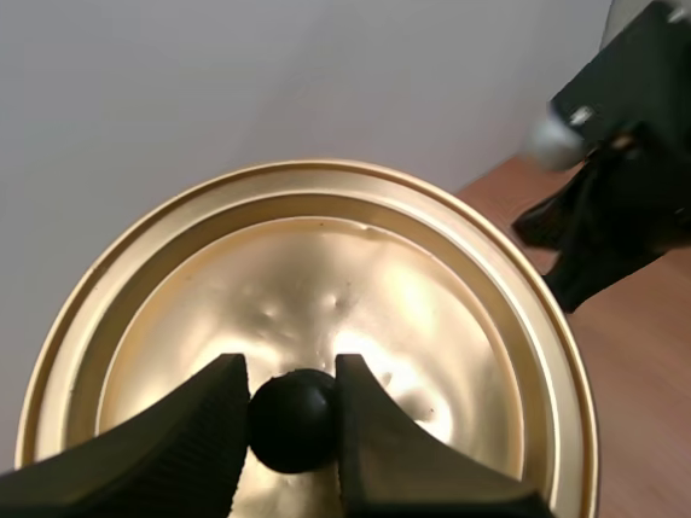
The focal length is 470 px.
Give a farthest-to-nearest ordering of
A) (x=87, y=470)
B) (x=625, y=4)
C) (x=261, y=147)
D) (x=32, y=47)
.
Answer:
1. (x=625, y=4)
2. (x=261, y=147)
3. (x=32, y=47)
4. (x=87, y=470)

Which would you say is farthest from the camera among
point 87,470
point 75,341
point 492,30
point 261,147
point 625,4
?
point 625,4

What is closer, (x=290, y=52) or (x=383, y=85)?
(x=290, y=52)

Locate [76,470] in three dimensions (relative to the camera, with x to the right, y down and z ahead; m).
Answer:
(-0.037, 0.029, 0.064)

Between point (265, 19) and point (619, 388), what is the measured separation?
45.0 centimetres

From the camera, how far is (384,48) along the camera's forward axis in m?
0.438

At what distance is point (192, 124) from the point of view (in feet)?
1.214

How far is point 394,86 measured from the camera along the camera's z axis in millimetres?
472

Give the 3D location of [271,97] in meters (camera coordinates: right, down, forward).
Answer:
(-0.063, -0.138, 0.397)

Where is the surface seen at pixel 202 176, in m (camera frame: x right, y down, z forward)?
(-0.123, -0.071, 0.403)

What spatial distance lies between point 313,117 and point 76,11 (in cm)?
20.5

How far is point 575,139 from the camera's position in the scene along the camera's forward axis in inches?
9.26

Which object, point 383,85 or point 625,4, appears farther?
point 625,4

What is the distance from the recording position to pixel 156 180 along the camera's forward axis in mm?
380

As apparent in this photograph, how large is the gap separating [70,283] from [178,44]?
214mm

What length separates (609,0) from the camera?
61.0 cm

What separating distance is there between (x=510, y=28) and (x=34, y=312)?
55.7cm

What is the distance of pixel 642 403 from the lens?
430 mm

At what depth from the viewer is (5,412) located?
42.7cm

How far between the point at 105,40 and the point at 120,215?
0.136 m

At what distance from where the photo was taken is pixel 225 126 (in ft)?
1.271

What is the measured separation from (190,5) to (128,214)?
0.168m

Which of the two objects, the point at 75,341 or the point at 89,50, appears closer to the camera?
the point at 75,341
